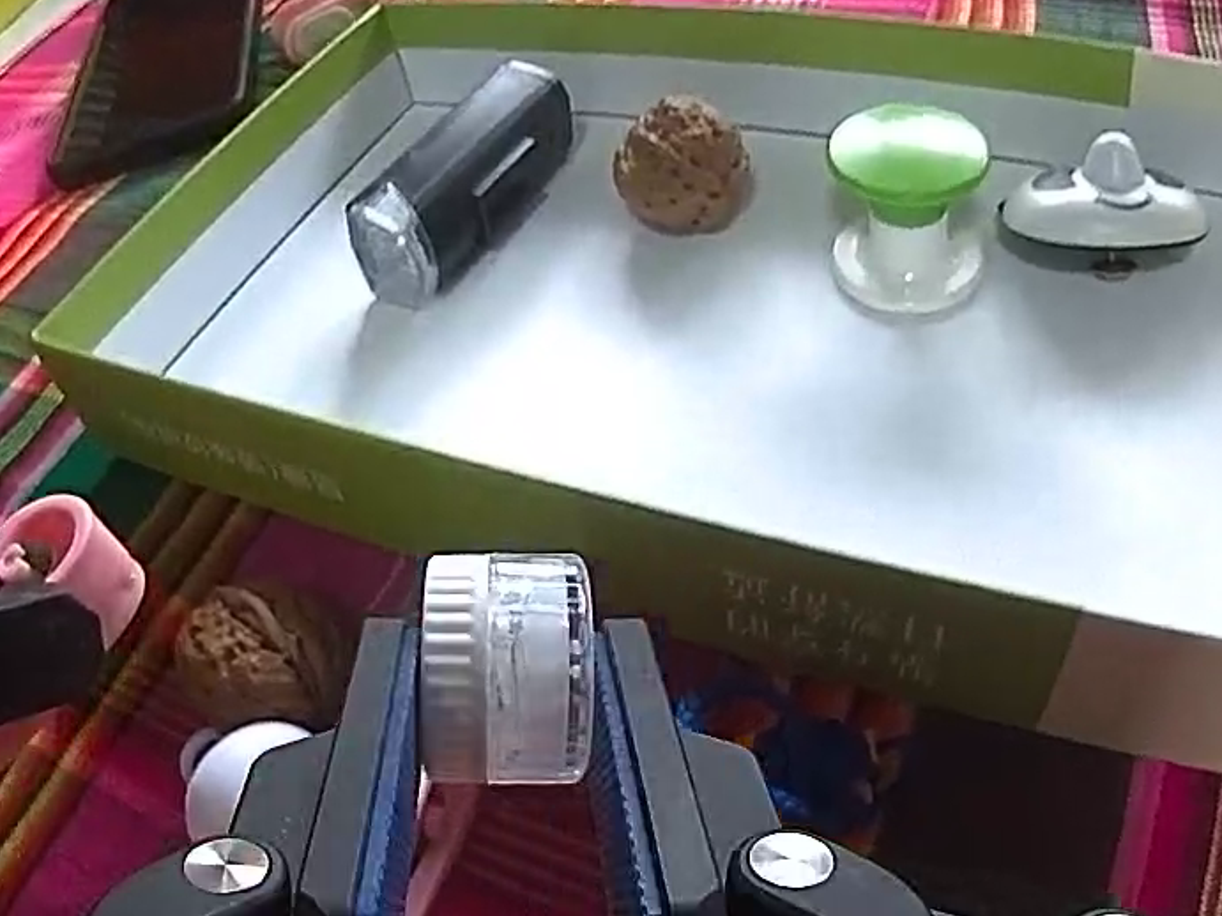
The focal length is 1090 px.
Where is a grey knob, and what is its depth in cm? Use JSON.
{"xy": [1102, 218], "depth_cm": 18.7}
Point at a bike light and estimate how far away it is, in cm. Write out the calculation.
Pixel: (465, 204)
Edges: (421, 137), (510, 236)
Size in pixels = √((510 - 421)² + (236 - 137)²) = 133 px
Real size ≈ 3.1 cm
Depth = focal length × real size / size in pixels = 1090 × 3.1 / 133 = 25.4 cm
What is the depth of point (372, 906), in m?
0.076
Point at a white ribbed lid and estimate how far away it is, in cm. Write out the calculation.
Pixel: (503, 672)
Edges: (506, 556), (506, 786)
Size in pixels = 786 - 556 = 230 px
Real size ≈ 2.6 cm
Depth = focal length × real size / size in pixels = 1090 × 2.6 / 230 = 12.3 cm
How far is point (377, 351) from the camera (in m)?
0.243
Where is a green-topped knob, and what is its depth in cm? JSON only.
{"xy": [906, 213], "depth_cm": 20.3}
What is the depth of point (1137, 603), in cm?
15.3
